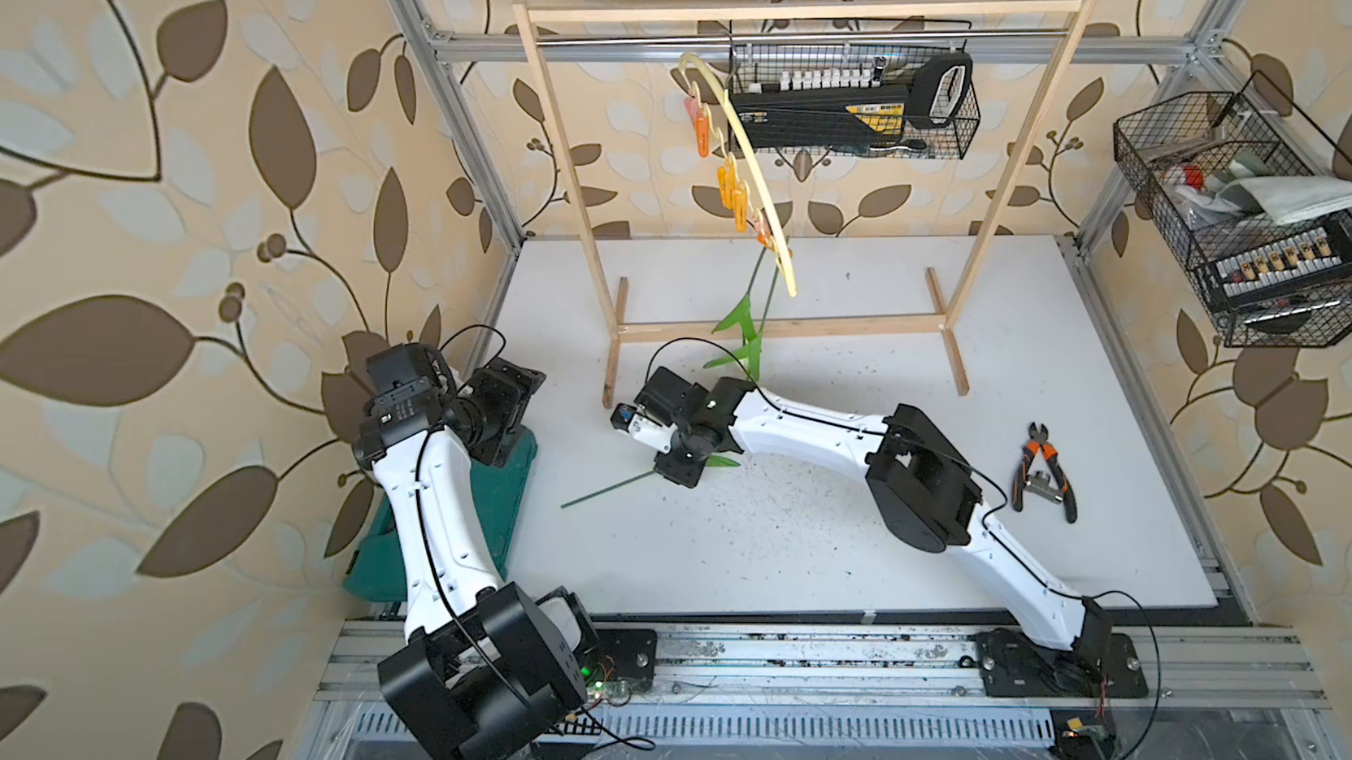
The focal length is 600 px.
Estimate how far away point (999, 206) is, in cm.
83.8
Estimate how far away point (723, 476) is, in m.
0.910
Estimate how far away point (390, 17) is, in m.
0.881
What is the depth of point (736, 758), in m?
0.695
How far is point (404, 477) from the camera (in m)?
0.488
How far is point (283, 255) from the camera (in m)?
0.684
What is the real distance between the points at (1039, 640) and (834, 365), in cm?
49.2
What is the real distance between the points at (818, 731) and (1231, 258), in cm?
76.0
